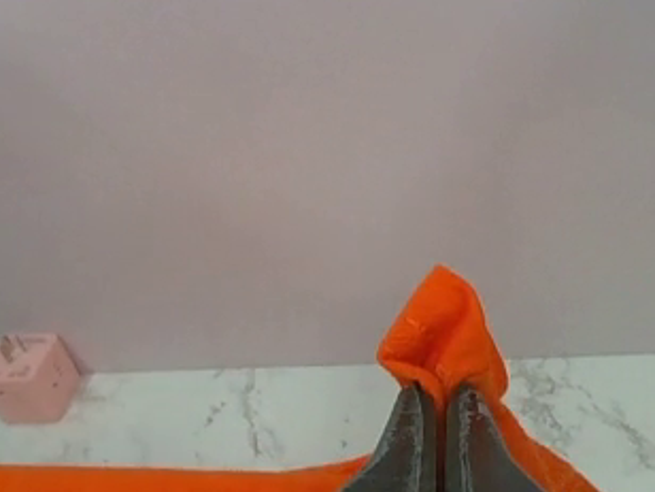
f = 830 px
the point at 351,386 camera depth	75.9 centimetres
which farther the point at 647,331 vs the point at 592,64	The point at 647,331
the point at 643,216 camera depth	61.2 centimetres
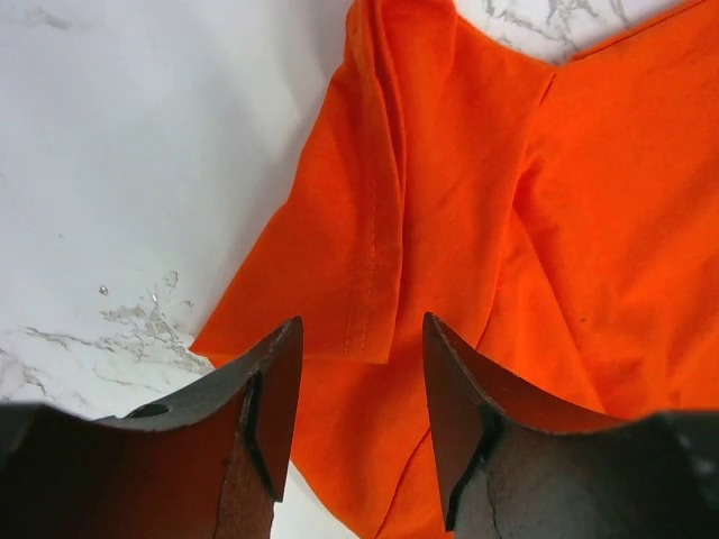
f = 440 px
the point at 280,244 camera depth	16.6 centimetres
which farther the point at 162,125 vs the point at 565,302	The point at 565,302
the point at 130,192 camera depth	15.6 centimetres
